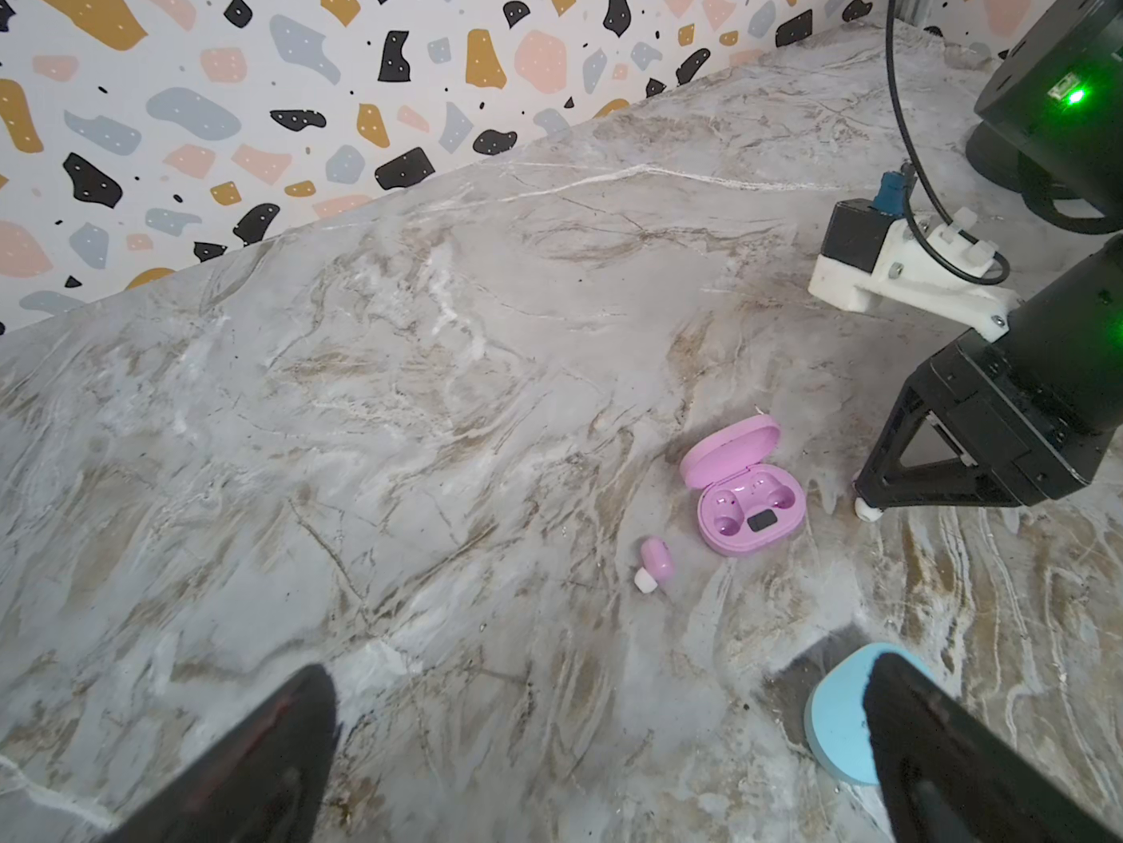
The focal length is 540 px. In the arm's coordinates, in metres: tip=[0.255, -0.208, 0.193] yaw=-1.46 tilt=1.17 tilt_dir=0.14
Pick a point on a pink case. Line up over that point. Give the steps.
Pink case: pixel (748, 491)
Spot straight below the gripper: (628, 803)
Error right in the image ≈ 0.072 m
Error up in the image ≈ 0.125 m
Image right, in the arm's axes = (cos(yaw), sin(yaw)) = (cos(-1.46), sin(-1.46)) = (0.111, -0.994)
Image up, in the arm's axes = (-sin(yaw), cos(yaw)) = (0.994, 0.111)
Move = error right × image right + error up × image up = 0.072 × (0.111, -0.994) + 0.125 × (0.994, 0.111) = (0.132, -0.058) m
Goal = tip + move = (0.255, -0.208) + (0.132, -0.058) = (0.387, -0.266) m
Length of the move = √(0.132² + (-0.058)²) = 0.144 m
Lined up before moving (within 0.02 m)? 0.144 ≥ 0.02, so no
